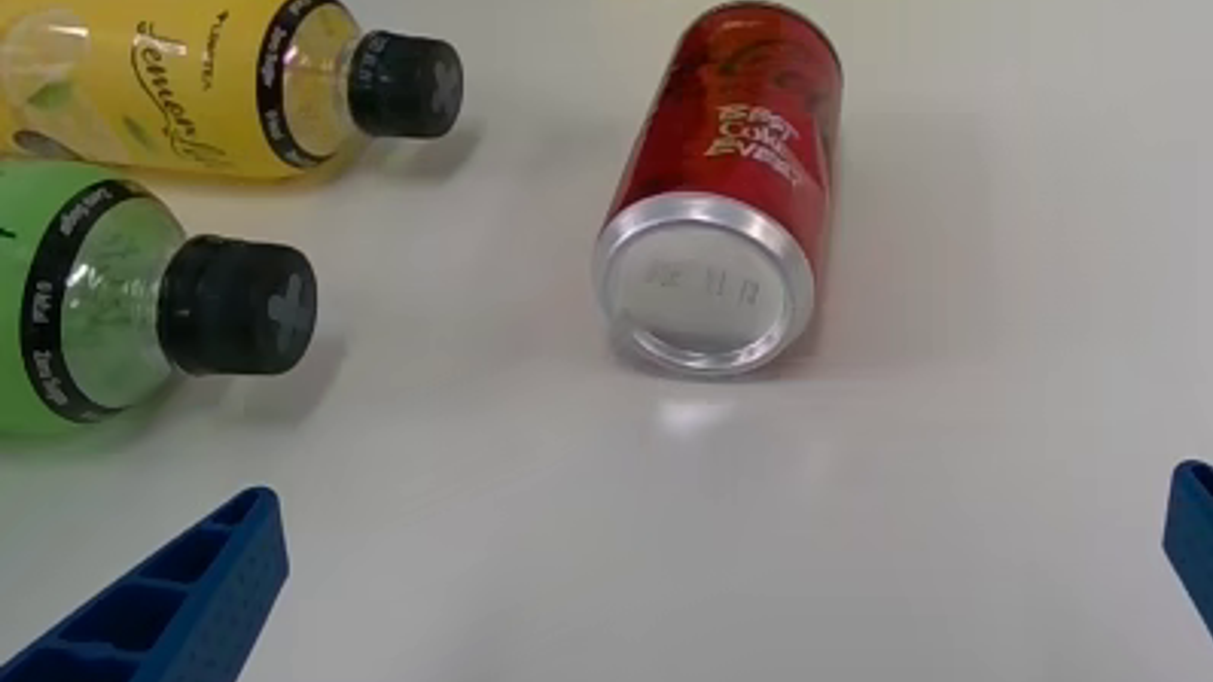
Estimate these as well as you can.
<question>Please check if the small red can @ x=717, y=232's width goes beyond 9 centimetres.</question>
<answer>No.</answer>
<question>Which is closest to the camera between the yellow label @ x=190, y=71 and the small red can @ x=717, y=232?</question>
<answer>The small red can.</answer>
